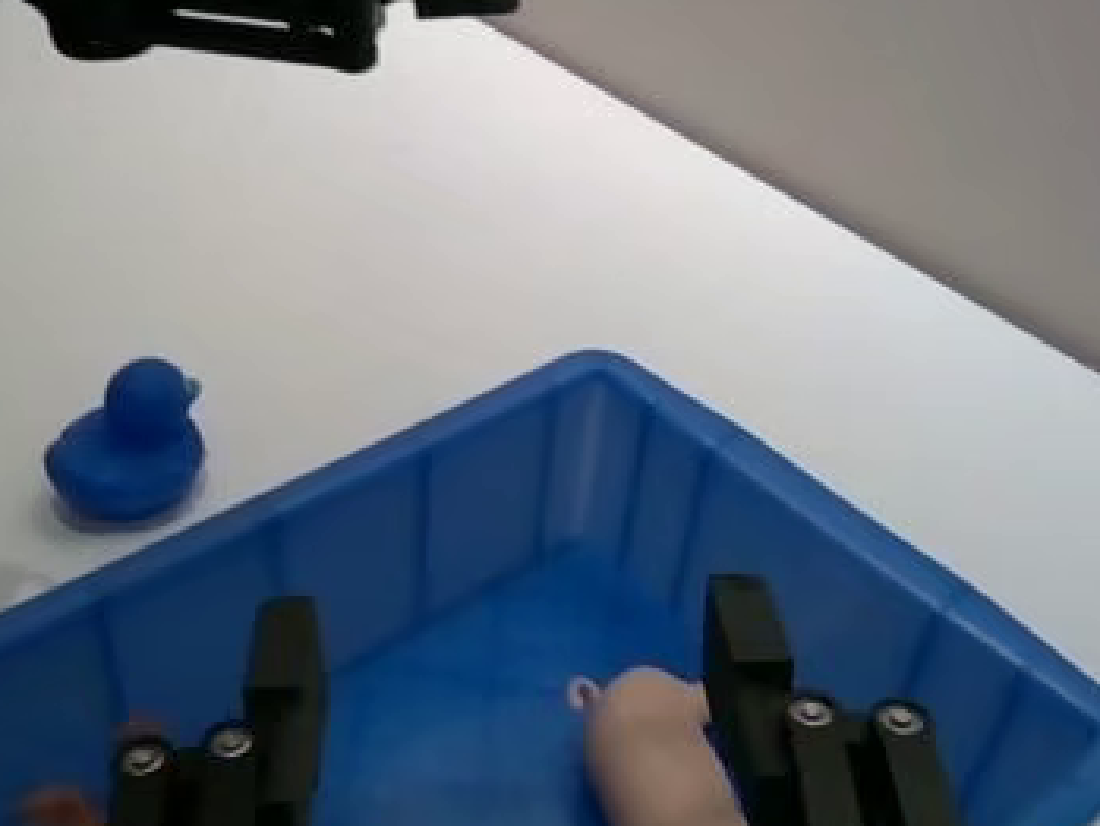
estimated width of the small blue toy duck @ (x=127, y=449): 58 millimetres
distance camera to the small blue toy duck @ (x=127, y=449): 396 millimetres
